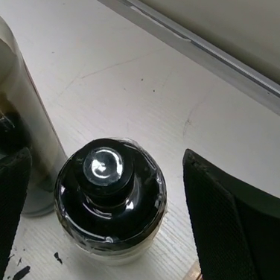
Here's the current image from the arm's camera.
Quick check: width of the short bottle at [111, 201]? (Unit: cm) 5.8
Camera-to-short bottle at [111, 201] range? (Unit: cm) 12.8
